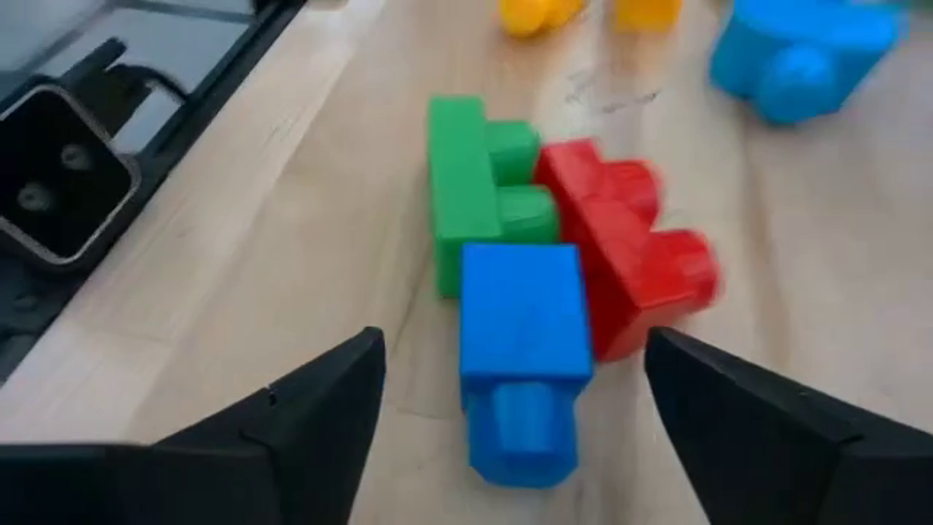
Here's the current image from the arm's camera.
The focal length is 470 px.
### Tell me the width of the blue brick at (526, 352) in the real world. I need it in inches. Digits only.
1.2

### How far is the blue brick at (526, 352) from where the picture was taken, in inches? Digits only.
4.4

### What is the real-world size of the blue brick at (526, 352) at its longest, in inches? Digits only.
2.4

